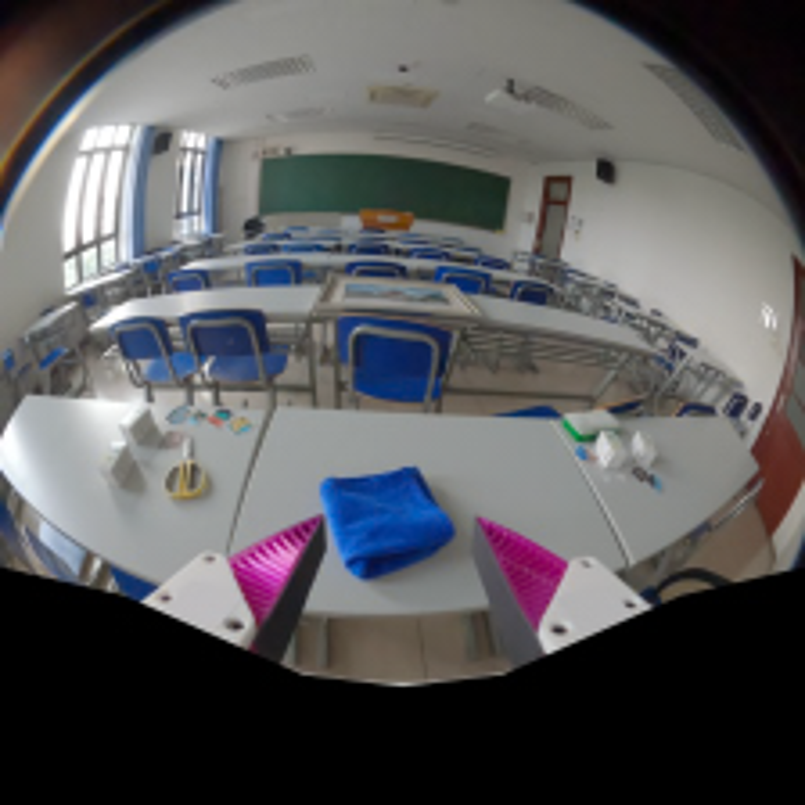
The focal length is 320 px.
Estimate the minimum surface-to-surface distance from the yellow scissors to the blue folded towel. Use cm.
19.4
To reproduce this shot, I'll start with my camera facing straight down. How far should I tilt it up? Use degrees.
55
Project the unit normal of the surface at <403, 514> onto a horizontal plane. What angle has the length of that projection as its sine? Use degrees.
24
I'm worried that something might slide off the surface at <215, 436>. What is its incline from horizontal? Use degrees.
0
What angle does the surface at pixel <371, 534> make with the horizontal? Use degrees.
7
